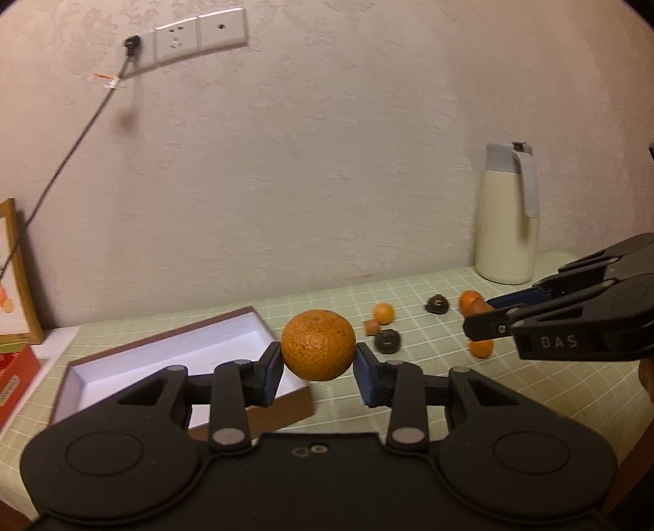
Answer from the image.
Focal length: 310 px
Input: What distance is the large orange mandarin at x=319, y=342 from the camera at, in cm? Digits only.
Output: 13.7
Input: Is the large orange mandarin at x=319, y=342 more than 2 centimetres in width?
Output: yes
